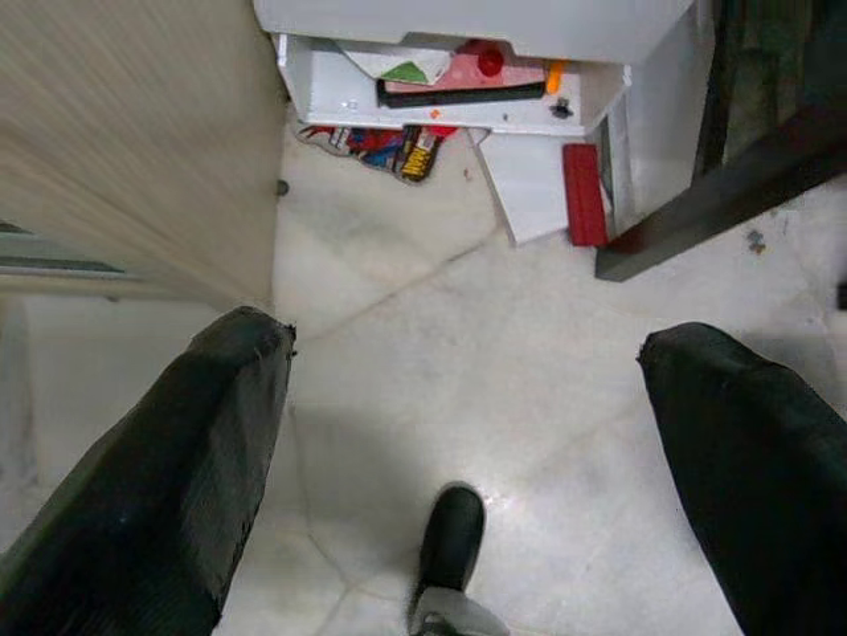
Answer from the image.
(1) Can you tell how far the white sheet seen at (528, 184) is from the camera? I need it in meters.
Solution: 0.693
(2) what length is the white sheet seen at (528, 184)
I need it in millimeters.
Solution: 140
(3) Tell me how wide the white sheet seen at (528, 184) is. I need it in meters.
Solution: 0.095
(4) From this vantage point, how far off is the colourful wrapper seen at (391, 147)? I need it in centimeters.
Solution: 69.6
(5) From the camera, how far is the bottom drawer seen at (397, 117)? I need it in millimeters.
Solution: 659
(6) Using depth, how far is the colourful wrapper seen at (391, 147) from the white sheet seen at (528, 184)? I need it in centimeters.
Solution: 18.6
